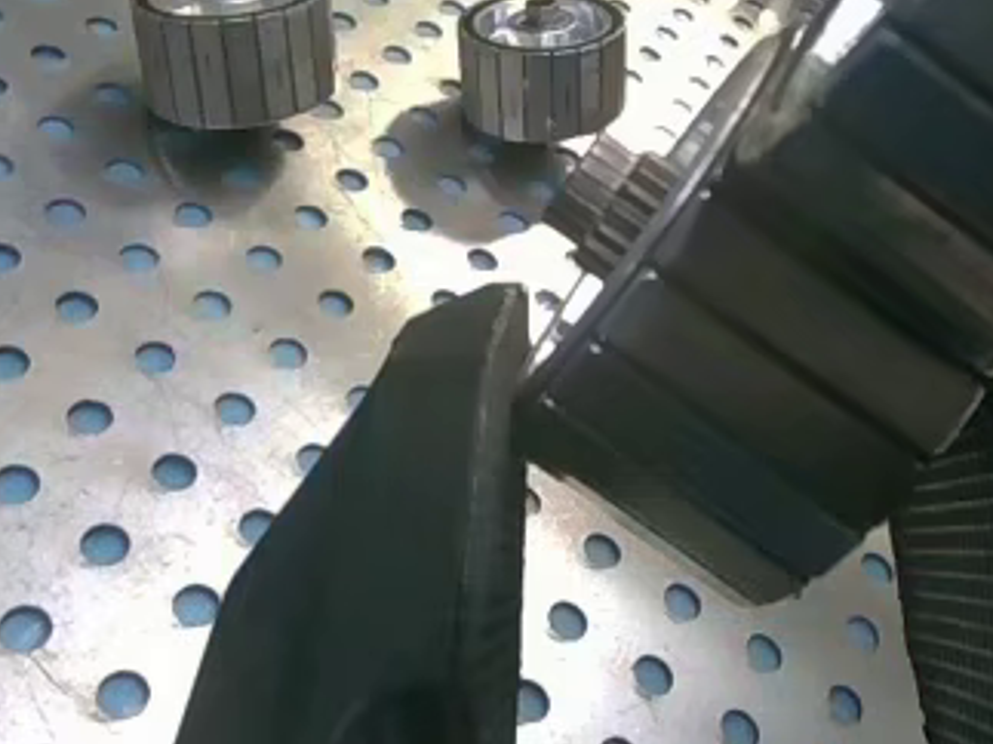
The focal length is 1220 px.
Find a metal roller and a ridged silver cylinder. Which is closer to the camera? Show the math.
Metal roller: at (235, 35), depth ≈ 20.0 cm
Ridged silver cylinder: at (542, 53), depth ≈ 22.9 cm
Depths: 20.0 < 22.9
Closer to the camera: metal roller
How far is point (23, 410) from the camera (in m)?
0.166
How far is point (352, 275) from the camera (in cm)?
20.9
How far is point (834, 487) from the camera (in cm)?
7.3
